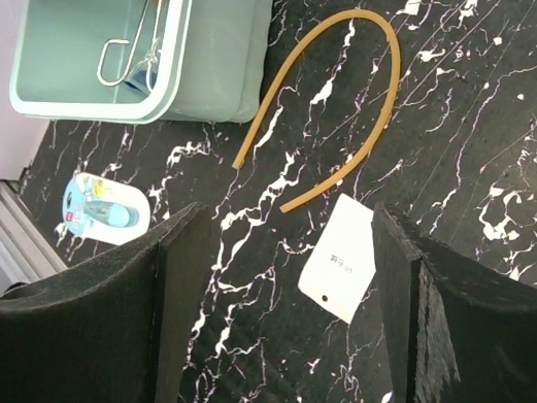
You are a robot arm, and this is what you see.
How far in front of the tool tip does the teal bin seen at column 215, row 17 sit along the gripper's pointing direction, ignoring sideways offset?
=> 0.230 metres.
For alignment with the amber rubber tube seen at column 351, row 13, would you move the gripper left or right?
=> Right.
How much more must the gripper move forward for its fingers to be level with the amber rubber tube seen at column 351, row 13?
=> 0.285 metres.
Check: the teal bin lies to the left of the end effector? Answer yes or no.
=> Yes.
